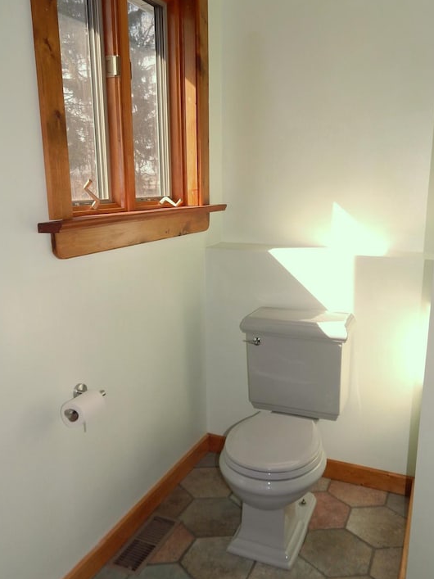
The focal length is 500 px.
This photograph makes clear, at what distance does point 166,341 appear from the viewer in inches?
86.7

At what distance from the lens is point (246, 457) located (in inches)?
71.1

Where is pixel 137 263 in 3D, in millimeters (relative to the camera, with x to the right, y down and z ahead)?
(-309, -102, 1941)

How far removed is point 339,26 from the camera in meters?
2.16

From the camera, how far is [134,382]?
1.99 meters

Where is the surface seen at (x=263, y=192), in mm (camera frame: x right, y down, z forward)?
(227, -473, 2446)

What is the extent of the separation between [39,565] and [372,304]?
161cm

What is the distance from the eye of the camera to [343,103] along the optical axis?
2.21 metres

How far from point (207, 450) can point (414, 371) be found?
3.79 feet

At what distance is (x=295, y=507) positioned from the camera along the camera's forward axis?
207 centimetres

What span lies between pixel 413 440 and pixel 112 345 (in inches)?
55.4

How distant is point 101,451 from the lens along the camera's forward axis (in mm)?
1813

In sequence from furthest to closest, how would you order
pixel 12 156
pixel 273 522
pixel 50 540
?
pixel 273 522 → pixel 50 540 → pixel 12 156

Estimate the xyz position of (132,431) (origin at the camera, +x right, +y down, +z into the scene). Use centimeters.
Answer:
(-34, 58, 200)

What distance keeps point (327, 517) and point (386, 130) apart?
169cm

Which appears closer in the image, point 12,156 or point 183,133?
point 12,156

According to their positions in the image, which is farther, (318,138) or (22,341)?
(318,138)

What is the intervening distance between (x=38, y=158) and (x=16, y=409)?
0.72 m

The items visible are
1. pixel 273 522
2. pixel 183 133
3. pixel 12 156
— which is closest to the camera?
pixel 12 156

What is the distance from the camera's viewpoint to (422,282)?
207 centimetres

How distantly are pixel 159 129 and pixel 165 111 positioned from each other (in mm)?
86

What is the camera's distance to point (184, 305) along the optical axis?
2322 millimetres

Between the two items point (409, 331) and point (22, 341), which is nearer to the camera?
point (22, 341)
